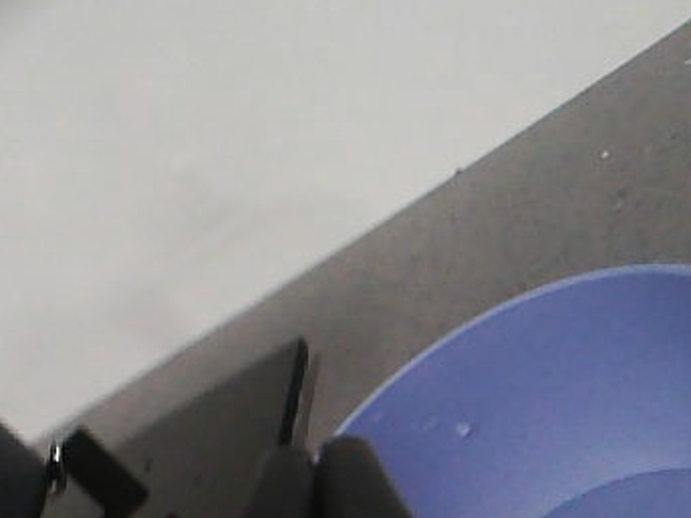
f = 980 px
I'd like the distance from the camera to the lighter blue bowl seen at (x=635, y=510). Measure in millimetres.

271

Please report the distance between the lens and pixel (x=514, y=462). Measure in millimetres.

287

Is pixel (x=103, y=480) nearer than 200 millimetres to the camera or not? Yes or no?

No.

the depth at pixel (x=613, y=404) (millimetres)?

273

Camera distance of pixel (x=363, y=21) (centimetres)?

56.3

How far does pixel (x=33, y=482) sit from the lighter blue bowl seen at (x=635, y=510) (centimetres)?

24.3

